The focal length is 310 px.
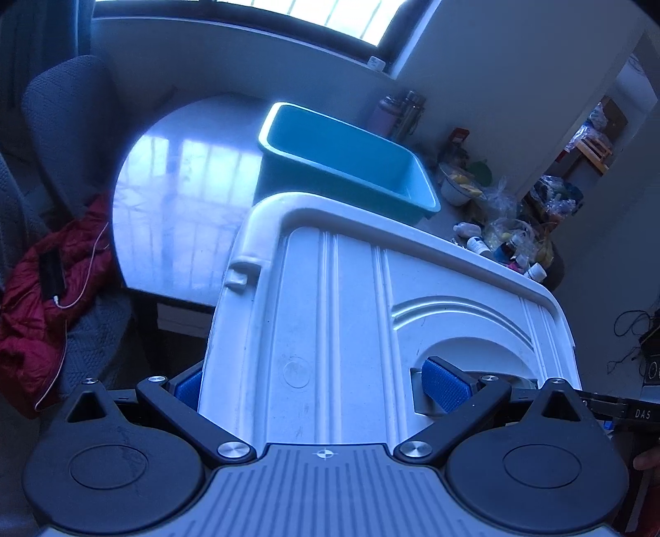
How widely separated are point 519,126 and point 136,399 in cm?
144.2

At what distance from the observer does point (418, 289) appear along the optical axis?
168mm

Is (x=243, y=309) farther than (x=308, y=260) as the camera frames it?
No

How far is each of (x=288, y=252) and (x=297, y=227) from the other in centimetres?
1.8

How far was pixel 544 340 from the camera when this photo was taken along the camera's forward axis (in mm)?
205

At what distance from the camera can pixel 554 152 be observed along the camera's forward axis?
1.069 metres

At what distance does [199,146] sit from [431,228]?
623 millimetres

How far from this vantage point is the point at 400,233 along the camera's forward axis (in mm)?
177

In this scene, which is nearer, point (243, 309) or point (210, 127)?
point (243, 309)

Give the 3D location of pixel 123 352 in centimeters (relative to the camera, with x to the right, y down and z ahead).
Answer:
(-48.8, 15.2, 61.2)

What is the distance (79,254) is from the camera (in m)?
0.618

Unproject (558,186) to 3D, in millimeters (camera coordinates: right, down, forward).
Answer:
(3169, -1390, 3247)

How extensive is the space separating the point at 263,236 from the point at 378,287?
6.3 cm

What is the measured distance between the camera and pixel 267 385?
110 millimetres

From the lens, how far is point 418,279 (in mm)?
173

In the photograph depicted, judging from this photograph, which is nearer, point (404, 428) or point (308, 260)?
point (404, 428)

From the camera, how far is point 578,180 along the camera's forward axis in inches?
126.68

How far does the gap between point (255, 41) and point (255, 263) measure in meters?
1.045

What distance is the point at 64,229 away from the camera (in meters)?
0.621

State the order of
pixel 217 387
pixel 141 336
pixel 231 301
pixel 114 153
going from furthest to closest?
1. pixel 114 153
2. pixel 141 336
3. pixel 231 301
4. pixel 217 387

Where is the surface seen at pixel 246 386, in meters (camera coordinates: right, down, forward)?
(-0.029, 0.035, 0.103)

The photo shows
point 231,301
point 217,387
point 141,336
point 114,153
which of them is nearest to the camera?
point 217,387
